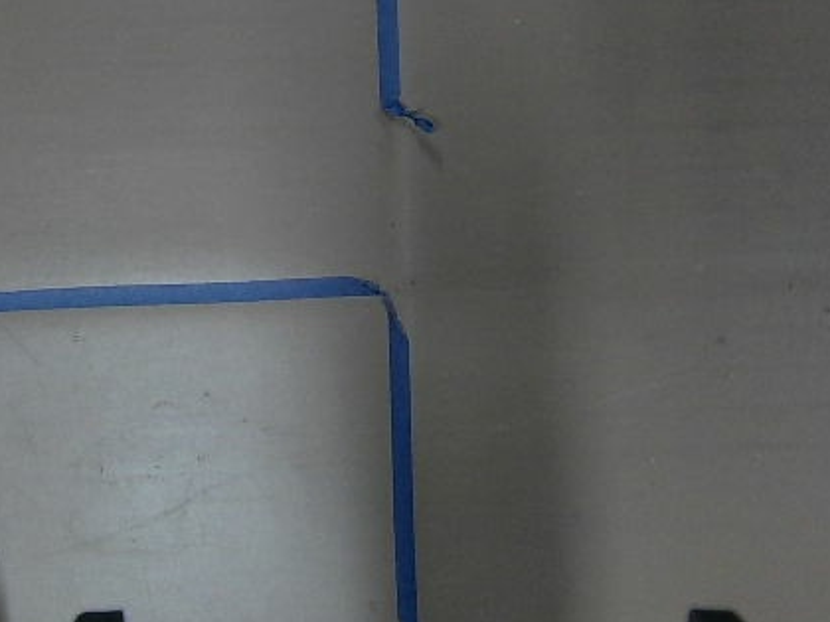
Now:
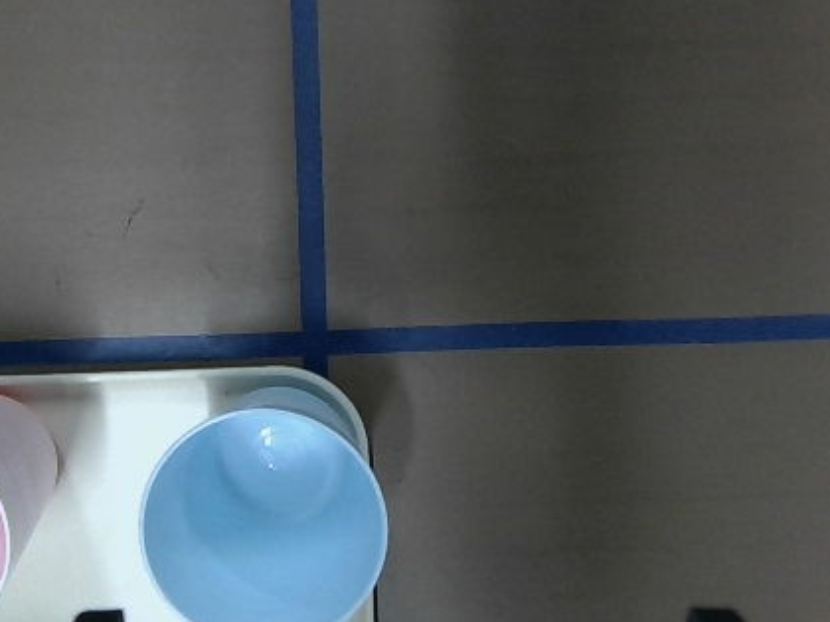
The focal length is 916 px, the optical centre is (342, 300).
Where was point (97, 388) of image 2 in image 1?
out of view
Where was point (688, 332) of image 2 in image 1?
[208, 294]
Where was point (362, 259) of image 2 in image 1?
out of view
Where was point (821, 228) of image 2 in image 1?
[310, 209]
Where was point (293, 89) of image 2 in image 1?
out of view
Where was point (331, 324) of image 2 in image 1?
out of view
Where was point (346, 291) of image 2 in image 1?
out of view
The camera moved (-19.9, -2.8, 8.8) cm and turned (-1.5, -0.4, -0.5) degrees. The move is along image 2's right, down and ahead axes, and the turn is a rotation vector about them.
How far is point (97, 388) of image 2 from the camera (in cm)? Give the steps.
Match in image 1: out of view, so can't triangulate
Estimated depth ≈ 36.0 cm
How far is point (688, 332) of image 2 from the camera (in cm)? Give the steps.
Match in image 1: (208, 294)
Lens distortion: small
Without the rotation = (208, 294) rotated by (1.5, 0.4, 0.5) degrees = (215, 269)
Parallax in x = 215 - 688 = -473 px
Pixels from centre = 215 - 342 = -127 px
Depth = (focal length · move right - pixels from centre · move ahead) / parallax = (916 · (-19.9) - (-127) · 8.8) / (-473) = (-18228.4 - (-1117.6)) / (-473) = -17110.8 / (-473) = 36.2 cm
